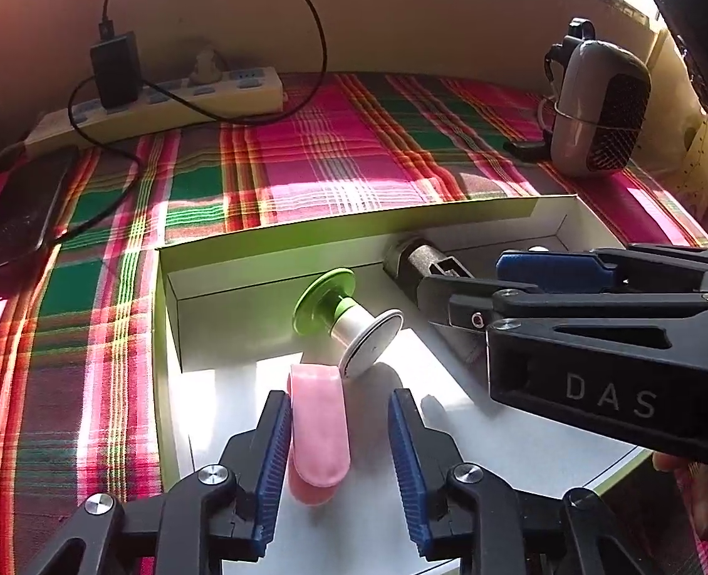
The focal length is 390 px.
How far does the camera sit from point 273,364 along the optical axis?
15.6 cm

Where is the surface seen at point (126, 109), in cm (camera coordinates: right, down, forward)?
(-20.0, -16.1, 27.5)

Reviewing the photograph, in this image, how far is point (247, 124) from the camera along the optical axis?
0.987 feet

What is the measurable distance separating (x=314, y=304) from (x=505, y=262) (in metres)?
0.092

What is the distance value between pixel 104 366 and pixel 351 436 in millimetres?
115

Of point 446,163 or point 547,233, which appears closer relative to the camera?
point 547,233

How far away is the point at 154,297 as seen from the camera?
0.424 ft

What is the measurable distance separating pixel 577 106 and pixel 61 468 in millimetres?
406

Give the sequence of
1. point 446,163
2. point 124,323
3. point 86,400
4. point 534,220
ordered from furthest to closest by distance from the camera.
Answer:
1. point 446,163
2. point 534,220
3. point 124,323
4. point 86,400

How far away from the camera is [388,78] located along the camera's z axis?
1.385ft

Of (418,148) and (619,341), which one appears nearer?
(619,341)

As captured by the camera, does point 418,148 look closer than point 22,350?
No

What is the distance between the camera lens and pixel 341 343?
5.65 inches

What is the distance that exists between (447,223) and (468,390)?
86mm

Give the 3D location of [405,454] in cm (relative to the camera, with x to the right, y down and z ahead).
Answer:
(1.3, 4.2, 9.0)

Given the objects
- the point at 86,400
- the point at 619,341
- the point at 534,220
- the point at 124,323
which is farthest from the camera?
the point at 534,220

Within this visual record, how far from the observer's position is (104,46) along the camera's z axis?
0.770 ft

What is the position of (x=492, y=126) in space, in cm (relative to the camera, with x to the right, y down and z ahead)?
(14.5, -16.9, 36.1)

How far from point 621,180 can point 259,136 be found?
369 millimetres

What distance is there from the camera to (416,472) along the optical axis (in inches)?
3.19

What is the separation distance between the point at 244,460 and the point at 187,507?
21 mm

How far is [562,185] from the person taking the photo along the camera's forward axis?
29.6 cm

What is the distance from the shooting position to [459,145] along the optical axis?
31.5cm
